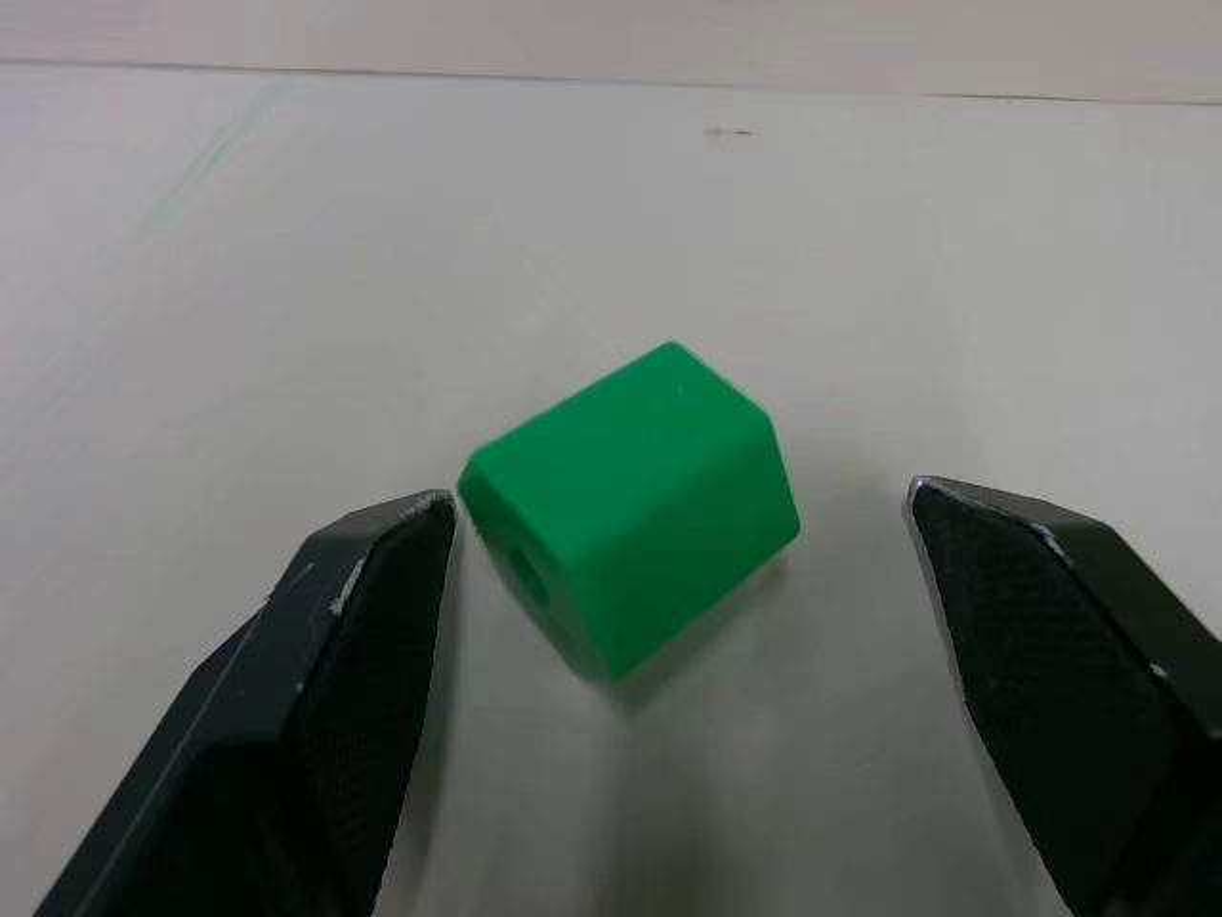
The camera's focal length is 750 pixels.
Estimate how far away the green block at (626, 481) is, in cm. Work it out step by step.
Physical size ≈ 3.0 cm
Opposite edges: (576, 394), (704, 616)
Size in pixels = √((704 − 576)² + (616 − 394)²) = 256 px
Depth = focal length × physical size ÷ size in pixels = 750 × 3.0 ÷ 256 = 8.8 cm
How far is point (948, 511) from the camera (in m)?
0.088
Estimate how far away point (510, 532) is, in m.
0.085
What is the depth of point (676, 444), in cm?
8.5
